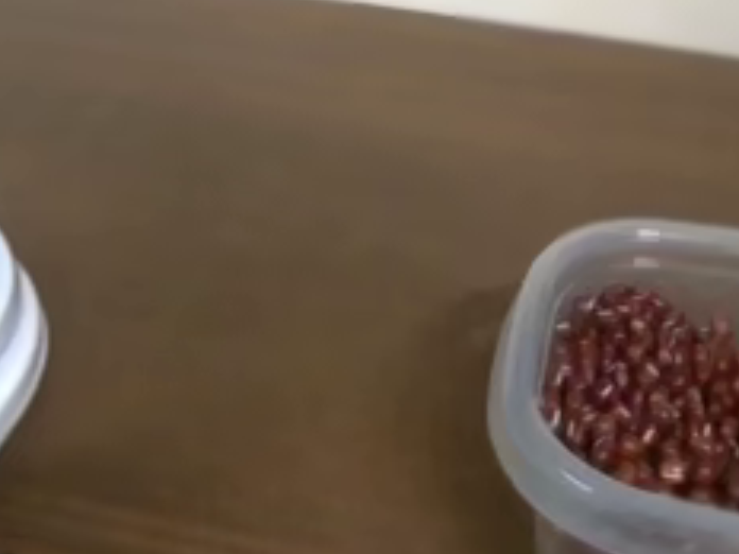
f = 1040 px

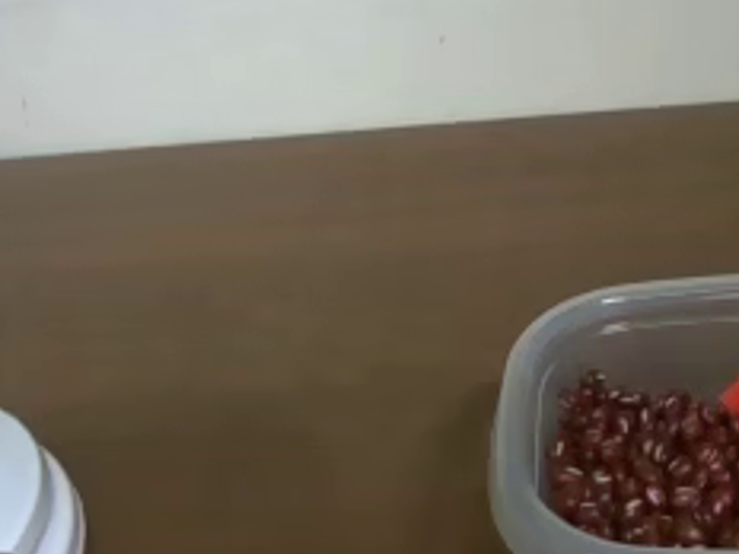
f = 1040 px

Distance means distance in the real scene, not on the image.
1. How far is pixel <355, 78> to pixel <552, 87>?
Best guess: 11.8 centimeters.
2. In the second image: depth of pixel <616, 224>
Close to 48.3 centimeters.
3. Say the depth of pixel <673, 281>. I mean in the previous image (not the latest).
It's about 29.2 centimeters away.
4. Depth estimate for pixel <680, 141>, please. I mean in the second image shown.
54.6 centimeters, roughly.
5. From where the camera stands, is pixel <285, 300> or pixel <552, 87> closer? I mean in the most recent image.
pixel <285, 300>
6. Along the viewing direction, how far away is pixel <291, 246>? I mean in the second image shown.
Approximately 52.2 centimeters.
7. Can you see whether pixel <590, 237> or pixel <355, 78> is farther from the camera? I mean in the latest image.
Pixel <355, 78> is more distant.
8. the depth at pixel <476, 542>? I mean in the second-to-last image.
Close to 29.3 centimeters.
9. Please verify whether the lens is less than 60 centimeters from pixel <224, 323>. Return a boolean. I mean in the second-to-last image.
true
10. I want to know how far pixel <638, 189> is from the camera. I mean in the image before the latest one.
45.1 centimeters.
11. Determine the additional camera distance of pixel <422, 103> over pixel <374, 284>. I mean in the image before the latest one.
My estimate is 12.5 centimeters.
